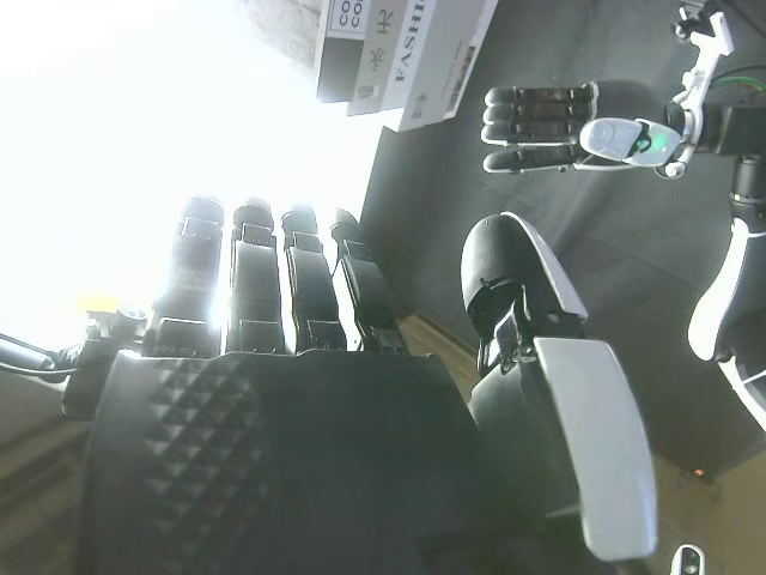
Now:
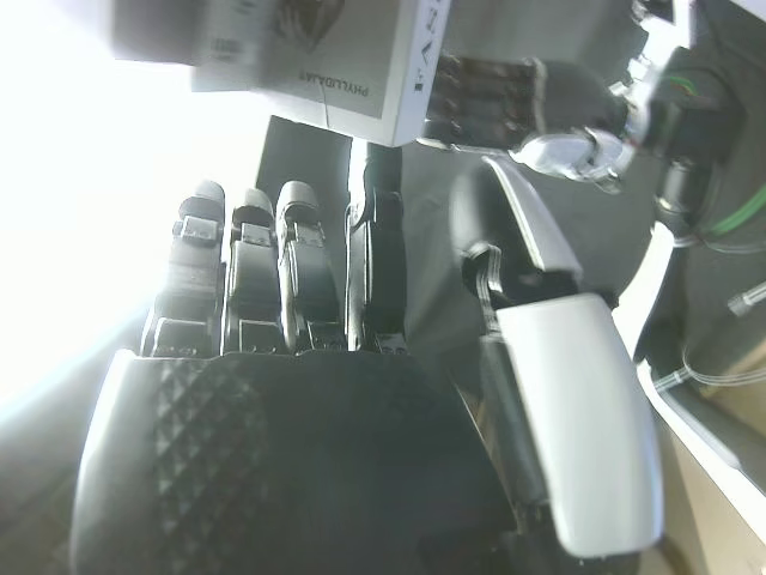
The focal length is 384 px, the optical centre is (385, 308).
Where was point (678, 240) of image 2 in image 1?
[752, 230]
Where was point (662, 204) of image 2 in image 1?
[736, 198]
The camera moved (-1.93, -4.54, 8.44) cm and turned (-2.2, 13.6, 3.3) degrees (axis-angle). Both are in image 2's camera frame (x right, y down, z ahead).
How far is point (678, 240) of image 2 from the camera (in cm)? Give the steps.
Match in image 1: (752, 230)
Lens distortion: too large to triangulate
Estimated depth ≈ 41.4 cm
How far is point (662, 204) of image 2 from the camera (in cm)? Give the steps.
Match in image 1: (736, 198)
Lens distortion: too large to triangulate
Estimated depth ≈ 40.8 cm
